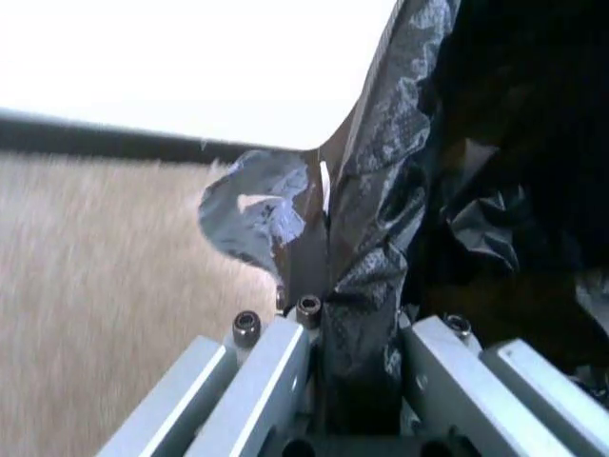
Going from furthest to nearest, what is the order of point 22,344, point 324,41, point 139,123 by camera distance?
point 324,41
point 139,123
point 22,344

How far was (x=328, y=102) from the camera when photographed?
2.617 ft

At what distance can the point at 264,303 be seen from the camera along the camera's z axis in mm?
559

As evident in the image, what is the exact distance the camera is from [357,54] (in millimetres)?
751

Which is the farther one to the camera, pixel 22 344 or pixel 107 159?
pixel 107 159

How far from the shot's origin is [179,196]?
58.1 centimetres

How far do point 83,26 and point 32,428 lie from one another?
0.346 meters

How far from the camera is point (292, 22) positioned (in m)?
0.571

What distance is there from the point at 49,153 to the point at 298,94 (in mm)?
473

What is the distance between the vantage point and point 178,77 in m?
0.497

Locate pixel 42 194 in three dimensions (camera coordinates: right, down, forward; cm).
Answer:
(-36.0, -3.8, 42.2)

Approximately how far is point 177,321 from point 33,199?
227mm

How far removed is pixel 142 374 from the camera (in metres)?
0.393

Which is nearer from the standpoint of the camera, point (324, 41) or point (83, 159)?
point (83, 159)

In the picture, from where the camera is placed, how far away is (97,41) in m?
0.396

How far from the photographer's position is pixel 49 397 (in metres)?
0.323

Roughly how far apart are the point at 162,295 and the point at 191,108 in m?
0.253

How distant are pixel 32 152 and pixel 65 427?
293 millimetres

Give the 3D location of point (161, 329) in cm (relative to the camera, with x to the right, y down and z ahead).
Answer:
(-20.0, 10.6, 43.6)

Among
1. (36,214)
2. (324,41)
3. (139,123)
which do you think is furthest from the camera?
(324,41)

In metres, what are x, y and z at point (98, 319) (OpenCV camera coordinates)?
(-0.261, 0.085, 0.391)

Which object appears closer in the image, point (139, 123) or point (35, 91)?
point (35, 91)

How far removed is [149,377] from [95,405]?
64mm
